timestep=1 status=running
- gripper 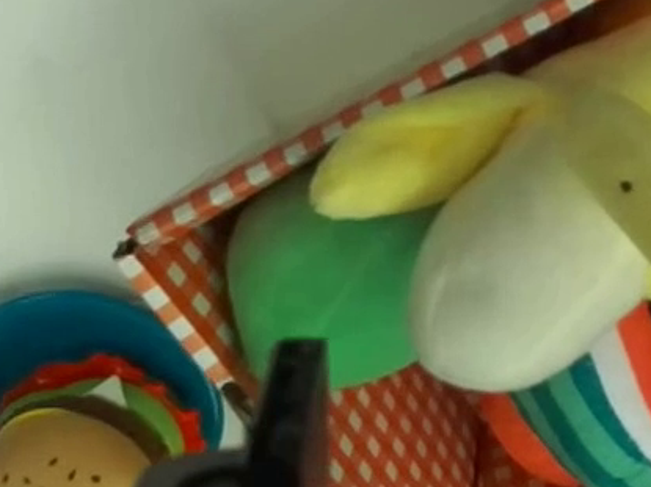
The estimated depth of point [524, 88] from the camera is 250 mm.
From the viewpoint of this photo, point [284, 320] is 291 mm away.
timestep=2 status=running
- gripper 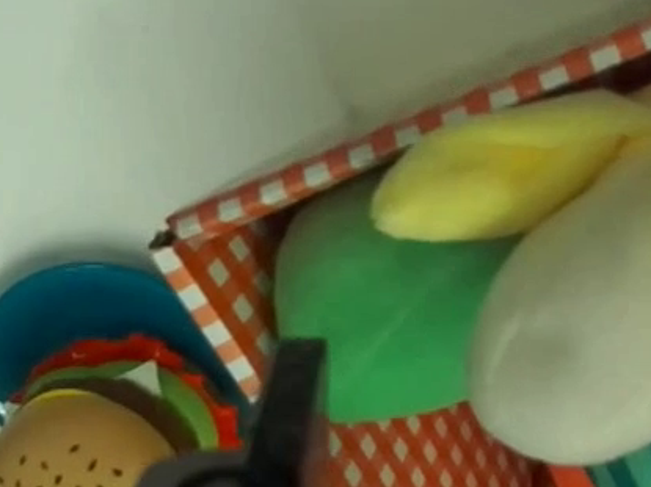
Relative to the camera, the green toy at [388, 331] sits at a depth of 253 mm.
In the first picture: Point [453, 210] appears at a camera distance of 251 mm.
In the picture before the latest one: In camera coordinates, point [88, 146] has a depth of 387 mm.
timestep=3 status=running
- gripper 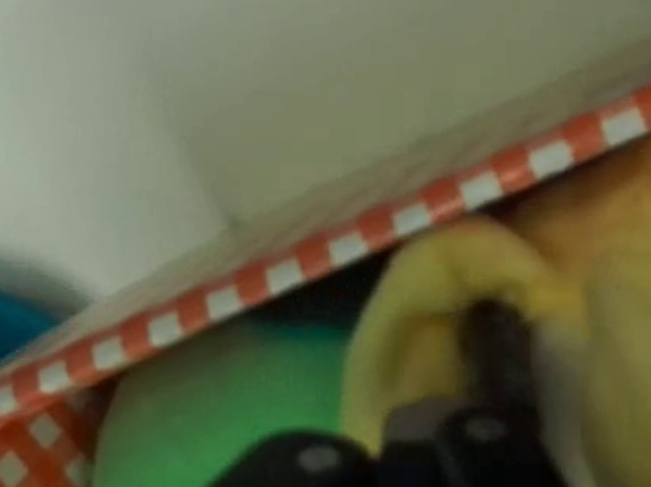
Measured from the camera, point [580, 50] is 249 mm away.
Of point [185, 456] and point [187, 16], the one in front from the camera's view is point [185, 456].
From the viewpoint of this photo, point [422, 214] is 152 mm away.
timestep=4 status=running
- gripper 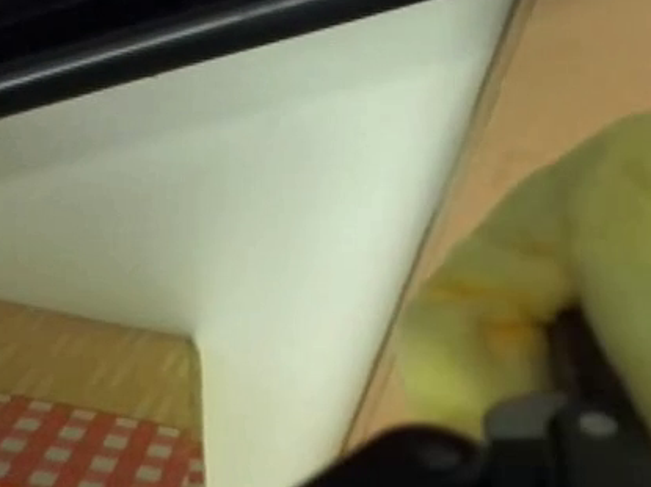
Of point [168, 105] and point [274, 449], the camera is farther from point [274, 449].
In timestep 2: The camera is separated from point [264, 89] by 345 mm.
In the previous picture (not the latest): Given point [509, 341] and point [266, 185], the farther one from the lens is point [266, 185].
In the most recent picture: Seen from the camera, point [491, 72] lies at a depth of 285 mm.
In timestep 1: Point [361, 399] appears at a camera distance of 355 mm.
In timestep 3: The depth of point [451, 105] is 259 mm.
